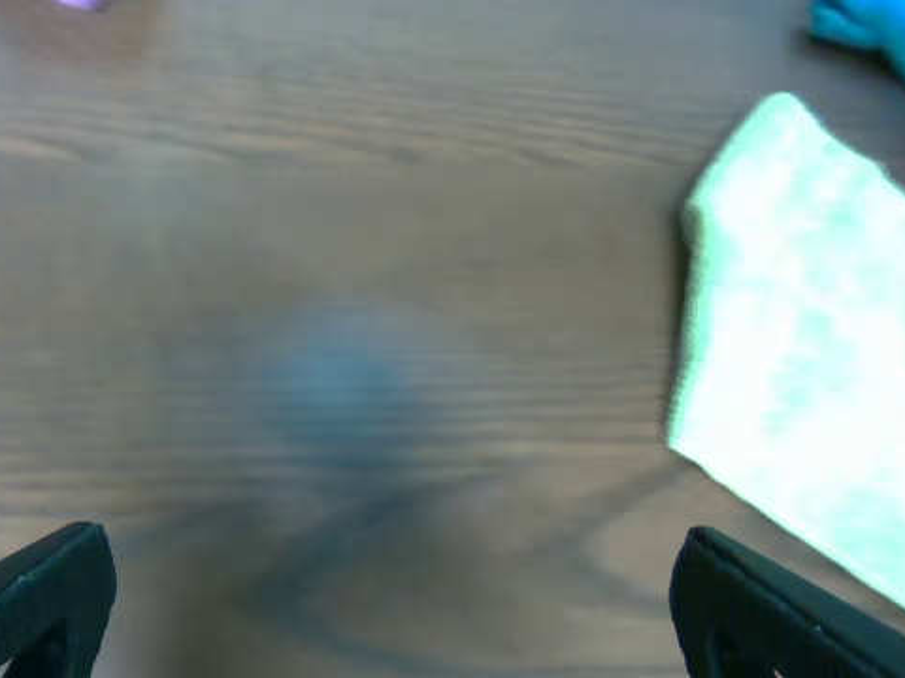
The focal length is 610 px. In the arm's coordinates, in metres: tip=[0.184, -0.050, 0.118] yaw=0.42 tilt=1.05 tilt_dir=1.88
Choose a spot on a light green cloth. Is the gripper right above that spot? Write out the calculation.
Light green cloth: pixel (828, 405)
Going straight down, the gripper lands at: (303, 653)
Offset right in the image ~ 0.248 m
Offset up in the image ~ 0.116 m
Image right, in the arm's axes = (cos(yaw), sin(yaw)) = (cos(0.42), sin(0.42)) = (0.913, 0.408)
Image up, in the arm's axes = (-sin(yaw), cos(yaw)) = (-0.408, 0.913)
Move = offset right * image right + offset up * image up = 0.248 * (0.913, 0.408) + 0.116 * (-0.408, 0.913) = (0.179, 0.207) m
Target = tip + move = (0.184, -0.050) + (0.179, 0.207) = (0.363, 0.157) m
Distance to move = sqrt(0.179**2 + 0.207**2) = 0.274 m
Lined up (within 0.02 m)? 0.274 >= 0.02, so no
